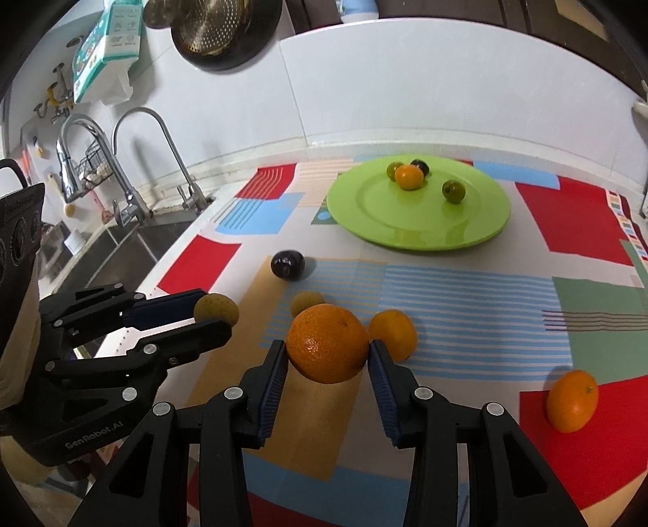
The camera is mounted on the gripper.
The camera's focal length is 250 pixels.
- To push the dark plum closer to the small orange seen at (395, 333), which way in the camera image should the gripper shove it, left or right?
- Right.
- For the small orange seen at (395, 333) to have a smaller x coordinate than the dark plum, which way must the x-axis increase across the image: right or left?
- Left.
